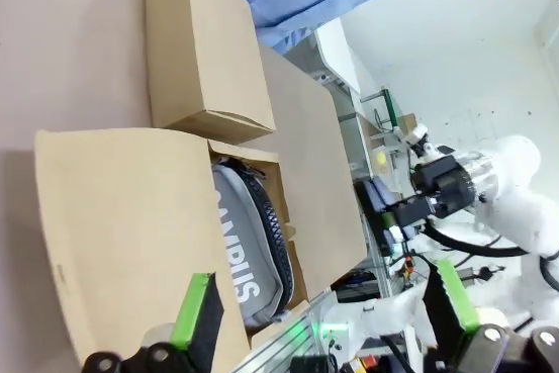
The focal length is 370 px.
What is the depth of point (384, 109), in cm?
260.5
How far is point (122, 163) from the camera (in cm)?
29.0
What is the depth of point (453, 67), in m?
3.160
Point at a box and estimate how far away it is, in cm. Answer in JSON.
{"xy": [207, 89], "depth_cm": 41.3}
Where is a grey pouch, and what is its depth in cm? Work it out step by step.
Location: (259, 259)
Edges: (237, 160), (272, 319)
Apparent span = √((272 − 237)² + (319 − 160)²) = 163 px
Real span ≈ 20.7 cm
Depth = focal length × real span ÷ apparent span = 370 × 20.7 ÷ 163 = 47.0 cm
